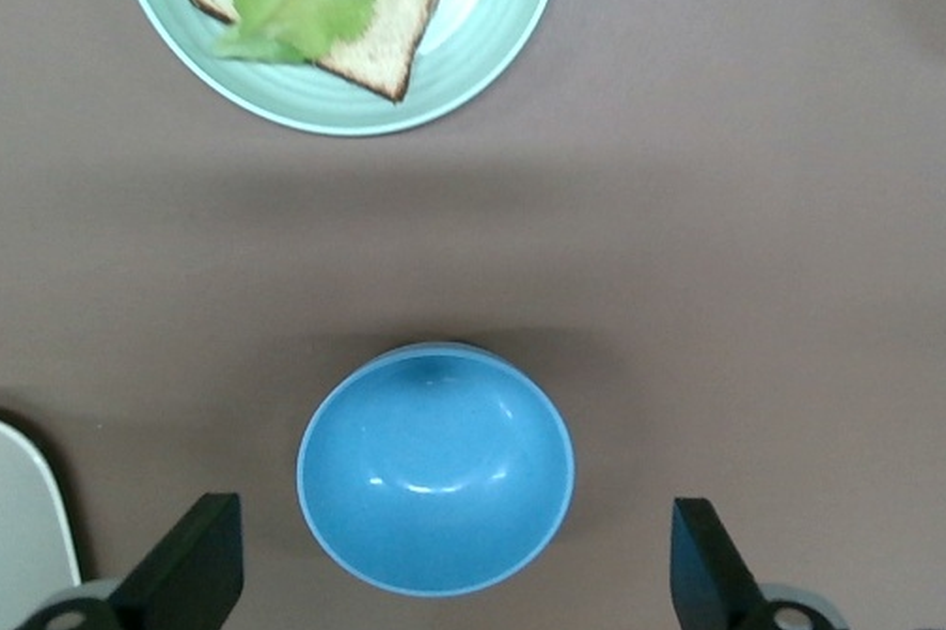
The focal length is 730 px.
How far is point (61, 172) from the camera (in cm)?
35.7
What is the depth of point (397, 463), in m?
0.393
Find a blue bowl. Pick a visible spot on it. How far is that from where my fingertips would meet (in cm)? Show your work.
Where the fingertips would meet: pixel (460, 513), depth ≈ 16.4 cm
Blue bowl: pixel (435, 469), depth ≈ 39.7 cm
Forward = object depth − fingertip depth = 39.7 − 16.4 = 23.3 cm
Right of the fingertips ≈ -2.8 cm
Down from the fingertips ≈ 6.4 cm
Distance = √(forward² + right² + down²) = √(23.3² + (-2.8)² + 6.4²) = 24.3 cm
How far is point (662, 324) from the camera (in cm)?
40.3
